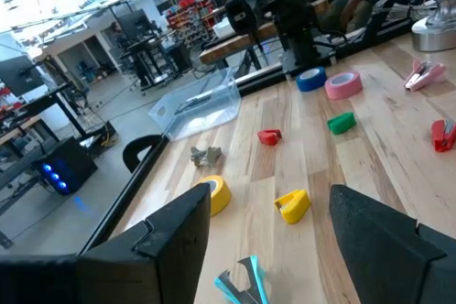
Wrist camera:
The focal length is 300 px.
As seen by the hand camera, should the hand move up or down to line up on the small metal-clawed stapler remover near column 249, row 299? down
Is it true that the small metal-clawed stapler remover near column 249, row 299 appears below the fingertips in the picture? yes
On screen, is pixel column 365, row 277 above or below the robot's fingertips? below
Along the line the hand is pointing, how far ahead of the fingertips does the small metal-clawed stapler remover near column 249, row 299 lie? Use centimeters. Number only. 9.8
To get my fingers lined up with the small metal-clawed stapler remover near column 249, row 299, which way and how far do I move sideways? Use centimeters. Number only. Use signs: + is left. 0.8
